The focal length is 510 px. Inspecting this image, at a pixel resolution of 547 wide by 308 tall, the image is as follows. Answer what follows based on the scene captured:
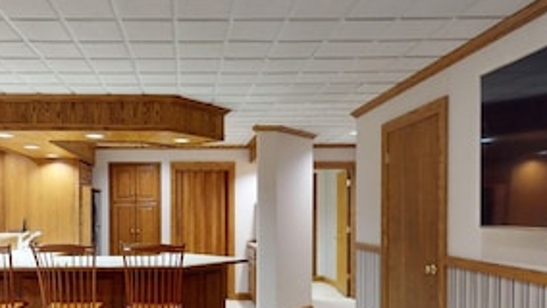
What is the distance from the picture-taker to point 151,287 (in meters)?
3.89

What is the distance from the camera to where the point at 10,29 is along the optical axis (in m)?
2.89

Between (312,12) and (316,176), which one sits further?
(316,176)

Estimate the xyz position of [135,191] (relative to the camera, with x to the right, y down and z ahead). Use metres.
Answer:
(-2.14, 0.58, 7.65)

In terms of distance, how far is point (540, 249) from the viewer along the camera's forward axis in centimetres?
291

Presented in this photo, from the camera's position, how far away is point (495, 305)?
3.18 m

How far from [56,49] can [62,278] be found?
178 cm

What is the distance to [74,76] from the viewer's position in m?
3.86

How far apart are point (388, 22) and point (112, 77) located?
206 cm

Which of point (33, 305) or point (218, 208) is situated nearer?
point (33, 305)

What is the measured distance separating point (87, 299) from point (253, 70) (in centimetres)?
230

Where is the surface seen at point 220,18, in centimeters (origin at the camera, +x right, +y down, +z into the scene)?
(-32, -73, 294)

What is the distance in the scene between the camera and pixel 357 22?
312 cm

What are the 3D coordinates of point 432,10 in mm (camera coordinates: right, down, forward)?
(804, -737, 3022)

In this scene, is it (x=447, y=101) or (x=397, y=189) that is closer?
(x=447, y=101)

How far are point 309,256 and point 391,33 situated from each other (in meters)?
3.87

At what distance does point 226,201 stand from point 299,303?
6.84ft

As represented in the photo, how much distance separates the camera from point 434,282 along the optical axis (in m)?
3.87

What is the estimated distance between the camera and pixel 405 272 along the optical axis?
4350 mm

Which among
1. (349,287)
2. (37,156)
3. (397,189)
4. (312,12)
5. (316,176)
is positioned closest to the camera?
(312,12)

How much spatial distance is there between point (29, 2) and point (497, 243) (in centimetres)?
293

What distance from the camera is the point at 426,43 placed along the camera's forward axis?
3.53 metres

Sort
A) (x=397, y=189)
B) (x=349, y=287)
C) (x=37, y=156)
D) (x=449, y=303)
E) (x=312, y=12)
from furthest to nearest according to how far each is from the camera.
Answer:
(x=349, y=287), (x=37, y=156), (x=397, y=189), (x=449, y=303), (x=312, y=12)
